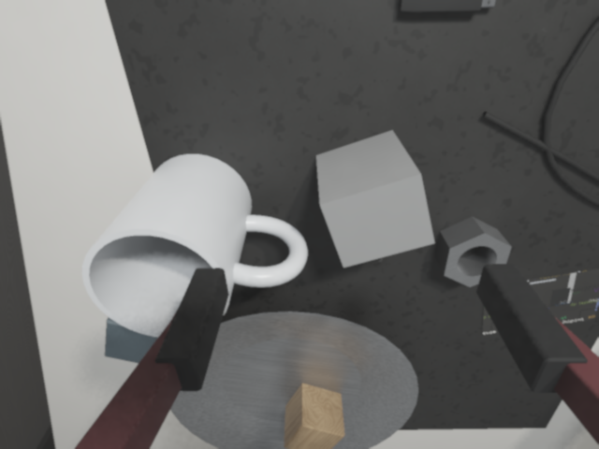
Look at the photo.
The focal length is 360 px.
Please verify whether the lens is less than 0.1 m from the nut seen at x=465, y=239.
nope

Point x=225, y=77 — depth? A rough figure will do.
approximately 0.20 m

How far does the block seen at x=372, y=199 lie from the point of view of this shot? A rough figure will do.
approximately 0.17 m

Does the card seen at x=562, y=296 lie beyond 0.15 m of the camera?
yep

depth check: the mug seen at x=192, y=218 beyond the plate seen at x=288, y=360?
nope

